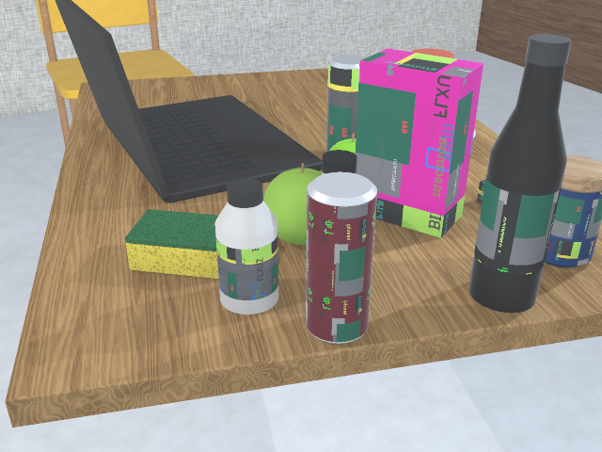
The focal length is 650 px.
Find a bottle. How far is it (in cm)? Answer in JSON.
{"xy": [523, 185], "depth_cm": 51.0}
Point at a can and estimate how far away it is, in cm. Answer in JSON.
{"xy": [340, 255], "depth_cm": 48.5}
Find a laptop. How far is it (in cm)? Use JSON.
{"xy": [180, 130], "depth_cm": 92.0}
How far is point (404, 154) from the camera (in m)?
0.66
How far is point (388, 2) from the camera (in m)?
3.87
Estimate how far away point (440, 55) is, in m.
0.95
